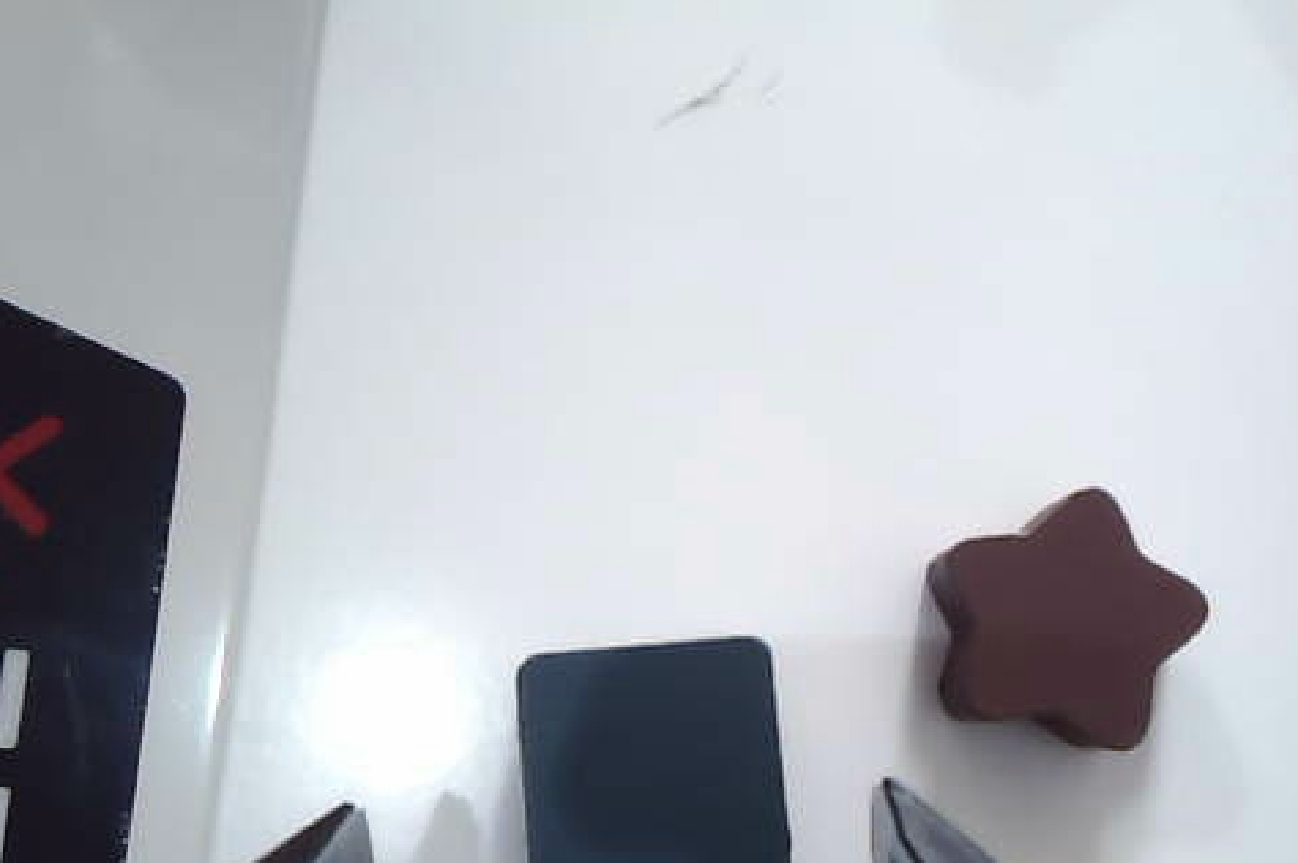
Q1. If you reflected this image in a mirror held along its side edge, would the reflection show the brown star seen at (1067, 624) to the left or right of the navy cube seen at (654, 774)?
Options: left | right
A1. left

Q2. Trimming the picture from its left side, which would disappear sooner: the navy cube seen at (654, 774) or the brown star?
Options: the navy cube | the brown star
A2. the navy cube

